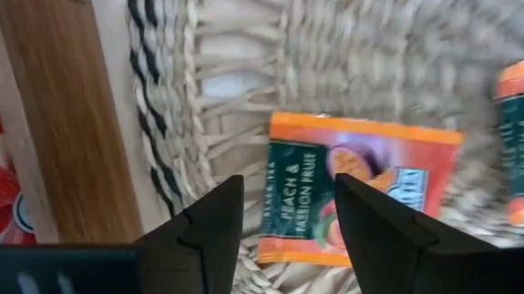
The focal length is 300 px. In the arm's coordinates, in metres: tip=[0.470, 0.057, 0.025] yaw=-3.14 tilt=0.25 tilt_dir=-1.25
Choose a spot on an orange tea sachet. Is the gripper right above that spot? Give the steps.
Orange tea sachet: pixel (304, 184)
Spot straight below the gripper: (291, 179)
Offset right in the image ≈ 0.005 m
Offset up in the image ≈ -0.002 m
Image right, in the arm's axes = (cos(yaw), sin(yaw)) = (cos(-3.14), sin(-3.14)) = (-1.000, -0.002)
Image up, in the arm's axes = (-sin(yaw), cos(yaw)) = (0.002, -1.000)
Move = offset right * image right + offset up * image up = 0.005 * (-1.000, -0.002) + (-0.002) * (0.002, -1.000) = (-0.005, 0.002) m
New position = tip + move = (0.470, 0.057) + (-0.005, 0.002) = (0.465, 0.059) m
Length of the move = sqrt((-0.005)^2 + 0.002^2) = 0.005 m
Lined up (within 0.02 m)? 0.005 < 0.02, so yes
